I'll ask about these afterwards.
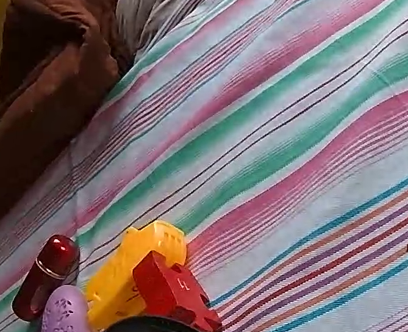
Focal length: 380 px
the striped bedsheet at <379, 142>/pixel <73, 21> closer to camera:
striped bedsheet at <379, 142>
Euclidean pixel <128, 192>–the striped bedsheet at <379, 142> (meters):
0.17
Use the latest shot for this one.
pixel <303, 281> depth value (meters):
0.15
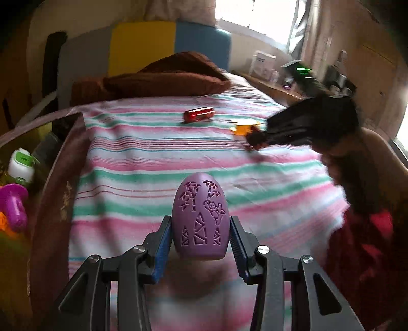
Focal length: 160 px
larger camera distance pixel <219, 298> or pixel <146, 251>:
pixel <219, 298>
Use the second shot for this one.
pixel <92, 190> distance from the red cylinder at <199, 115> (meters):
0.23
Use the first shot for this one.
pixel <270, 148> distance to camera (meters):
0.20
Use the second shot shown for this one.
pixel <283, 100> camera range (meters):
0.90
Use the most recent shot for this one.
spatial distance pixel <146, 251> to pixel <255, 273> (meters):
0.06
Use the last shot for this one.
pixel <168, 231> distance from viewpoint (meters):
0.10
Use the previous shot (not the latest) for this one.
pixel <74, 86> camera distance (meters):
0.30
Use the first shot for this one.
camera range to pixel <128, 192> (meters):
0.26
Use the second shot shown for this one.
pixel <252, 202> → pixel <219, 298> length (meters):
0.12
